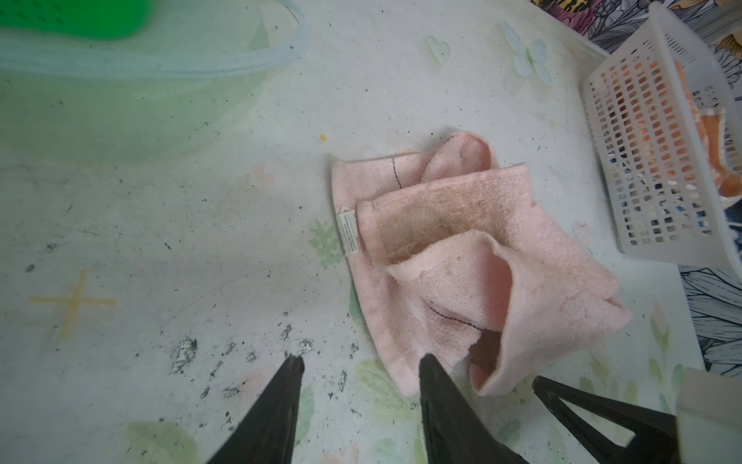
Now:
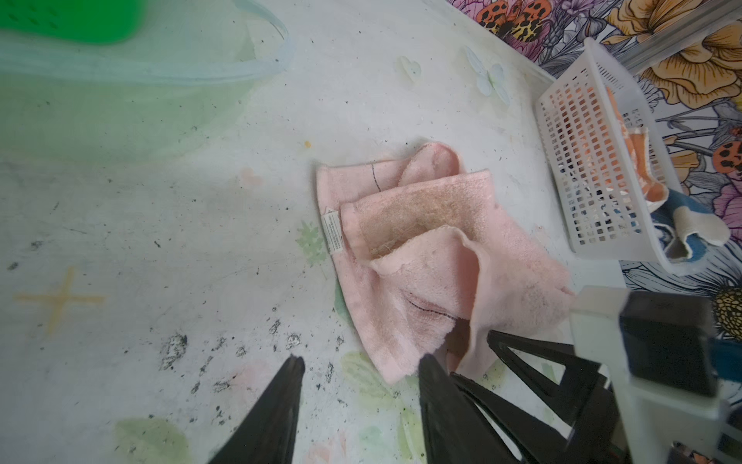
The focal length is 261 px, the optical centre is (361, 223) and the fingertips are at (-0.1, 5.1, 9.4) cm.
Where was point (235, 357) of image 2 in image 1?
[245, 362]
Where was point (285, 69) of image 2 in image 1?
[299, 57]
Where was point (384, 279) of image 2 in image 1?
[402, 286]
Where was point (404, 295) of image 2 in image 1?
[425, 302]
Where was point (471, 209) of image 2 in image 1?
[503, 209]
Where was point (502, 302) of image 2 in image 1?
[538, 315]
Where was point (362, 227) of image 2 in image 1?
[380, 227]
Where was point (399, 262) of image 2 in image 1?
[419, 269]
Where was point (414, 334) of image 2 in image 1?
[434, 345]
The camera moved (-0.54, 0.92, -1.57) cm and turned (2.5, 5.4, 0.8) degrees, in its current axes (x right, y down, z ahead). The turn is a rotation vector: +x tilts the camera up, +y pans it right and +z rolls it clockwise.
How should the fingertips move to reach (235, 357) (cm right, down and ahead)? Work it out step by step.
Match in image 1: (245, 362)
Lens distortion: small
With the camera's turn undone = (245, 362) rotated by (-2.5, -5.4, -0.8) degrees = (213, 386)
Parallax in y = 386 - 357 = 29 px
Pixels from centre = 386 - 223 = 163 px
Depth = (focal length · move down - pixels from centre · move ahead) / parallax = (261 · 0.92 - 163 · (-1.57)) / 29 = (240.12 - (-255.91)) / 29 = 496.03 / 29 = 17.1 cm
Right of the camera ≈ -8.3 cm
Down from the camera ≈ 8.2 cm
Offset = (right, down, depth) - fingertips = (-8.3, 8.2, 17.1) - (-0.1, 5.1, 9.4) = (-8.2, 3.1, 7.7) cm
Between the fingers? no
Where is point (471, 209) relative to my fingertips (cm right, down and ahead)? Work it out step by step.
Match in image 1: (503, 209)
Lens distortion: small
With the camera's turn undone = (503, 209) rotated by (-2.5, -5.4, -0.8) degrees = (472, 219)
Parallax in y = 219 - 209 = 10 px
Pixels from centre = 219 - 223 = -4 px
Depth = (focal length · move down - pixels from centre · move ahead) / parallax = (261 · 0.92 - (-4) · (-1.57)) / 10 = (240.12 - 6.28) / 10 = 233.84 / 10 = 23.4 cm
Right of the camera = (x - centre x) · depth / focal length = (471 - 361) · 23.4 / 261 = 9.9 cm
Down from the camera = (y - centre y) · depth / focal length = (209 - 223) · 23.4 / 261 = -1.3 cm
Offset = (right, down, depth) - fingertips = (9.9, -1.3, 23.4) - (-0.1, 5.1, 9.4) = (10.0, -6.4, 14.0) cm
Between the fingers? no
